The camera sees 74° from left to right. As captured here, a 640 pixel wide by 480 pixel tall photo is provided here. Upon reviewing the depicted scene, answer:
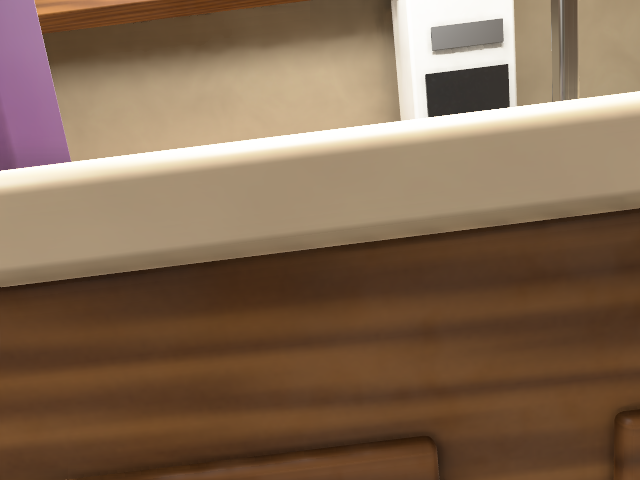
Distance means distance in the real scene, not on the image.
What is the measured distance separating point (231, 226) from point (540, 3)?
2.876 meters

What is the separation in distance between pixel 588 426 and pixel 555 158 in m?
0.248

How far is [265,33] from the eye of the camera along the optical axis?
2.430 m

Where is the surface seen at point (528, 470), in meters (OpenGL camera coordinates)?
(0.177, -0.196, -0.363)

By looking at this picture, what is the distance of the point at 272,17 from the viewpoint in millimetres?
2415

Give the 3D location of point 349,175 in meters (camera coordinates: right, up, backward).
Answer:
(0.017, 0.037, -0.243)

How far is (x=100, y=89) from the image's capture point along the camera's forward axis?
246.8 cm

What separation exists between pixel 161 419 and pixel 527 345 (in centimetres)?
30.1

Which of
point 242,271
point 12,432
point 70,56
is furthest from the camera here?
point 70,56

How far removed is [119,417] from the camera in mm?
345

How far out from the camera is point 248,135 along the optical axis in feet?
8.316

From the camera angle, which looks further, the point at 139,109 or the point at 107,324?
the point at 139,109

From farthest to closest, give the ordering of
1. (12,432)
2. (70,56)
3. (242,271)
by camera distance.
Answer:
(70,56) → (12,432) → (242,271)

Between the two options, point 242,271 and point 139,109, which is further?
point 139,109

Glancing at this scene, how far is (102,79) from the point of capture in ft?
8.063

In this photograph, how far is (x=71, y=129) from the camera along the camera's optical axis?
2506 millimetres

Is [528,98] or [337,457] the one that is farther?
[528,98]

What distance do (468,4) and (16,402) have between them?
7.296ft

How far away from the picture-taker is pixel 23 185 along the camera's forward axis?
0.241m

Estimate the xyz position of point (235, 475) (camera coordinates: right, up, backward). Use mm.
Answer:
(-68, -188, -341)

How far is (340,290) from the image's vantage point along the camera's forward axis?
329mm

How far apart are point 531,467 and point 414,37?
6.543ft

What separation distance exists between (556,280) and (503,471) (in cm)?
17.0
